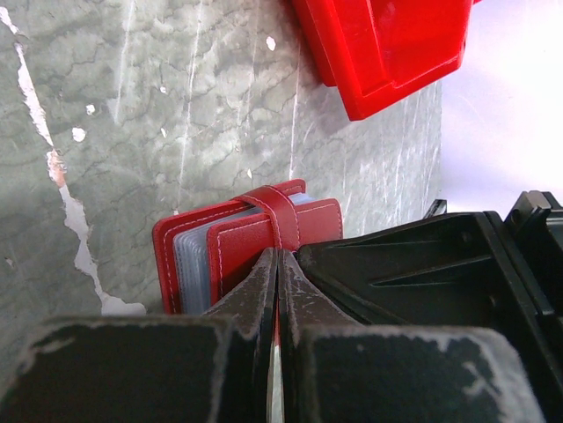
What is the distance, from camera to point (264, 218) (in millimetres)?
147

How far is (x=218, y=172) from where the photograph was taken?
0.498 ft

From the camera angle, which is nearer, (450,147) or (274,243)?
(274,243)

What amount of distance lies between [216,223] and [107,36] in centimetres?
7.3

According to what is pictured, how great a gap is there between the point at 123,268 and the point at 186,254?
2.2 cm

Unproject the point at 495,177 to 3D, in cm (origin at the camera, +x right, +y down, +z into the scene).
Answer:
(38.0, -6.4, 60.2)

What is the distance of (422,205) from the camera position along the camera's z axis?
0.500 m

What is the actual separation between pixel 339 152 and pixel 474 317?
15.3 cm

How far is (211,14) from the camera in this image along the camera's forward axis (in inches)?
5.56

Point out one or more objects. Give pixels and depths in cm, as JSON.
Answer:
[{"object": "strap", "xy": [280, 211], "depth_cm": 15.3}, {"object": "tabletop", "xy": [132, 132], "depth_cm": 11.7}, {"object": "card holder", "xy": [237, 245], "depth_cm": 13.3}]

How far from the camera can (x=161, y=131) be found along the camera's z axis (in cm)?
12.6

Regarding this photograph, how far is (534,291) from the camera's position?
118 millimetres

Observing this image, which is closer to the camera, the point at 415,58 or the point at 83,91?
the point at 83,91

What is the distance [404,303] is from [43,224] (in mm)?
128

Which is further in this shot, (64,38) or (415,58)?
(415,58)

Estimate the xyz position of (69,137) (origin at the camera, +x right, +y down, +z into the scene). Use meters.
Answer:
(-0.062, -0.022, 0.100)

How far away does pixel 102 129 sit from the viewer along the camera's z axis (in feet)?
0.354

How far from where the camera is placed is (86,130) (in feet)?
0.341
